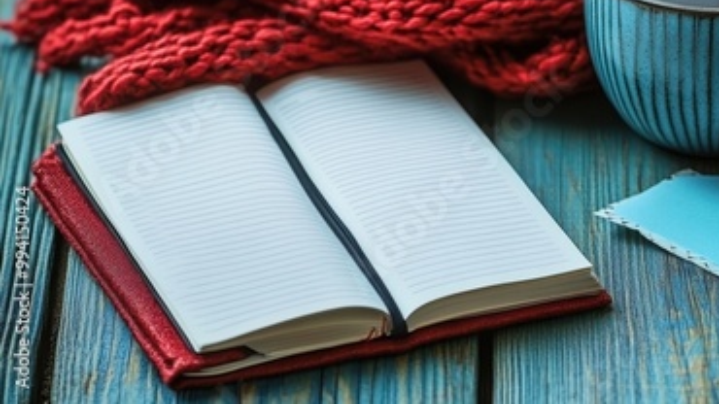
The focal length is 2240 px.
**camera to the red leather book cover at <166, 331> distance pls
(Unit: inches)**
29.3in

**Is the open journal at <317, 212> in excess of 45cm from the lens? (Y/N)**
Y

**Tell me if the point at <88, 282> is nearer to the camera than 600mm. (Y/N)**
N

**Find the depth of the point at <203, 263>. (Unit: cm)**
76.4cm

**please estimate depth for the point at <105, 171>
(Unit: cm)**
80.7cm

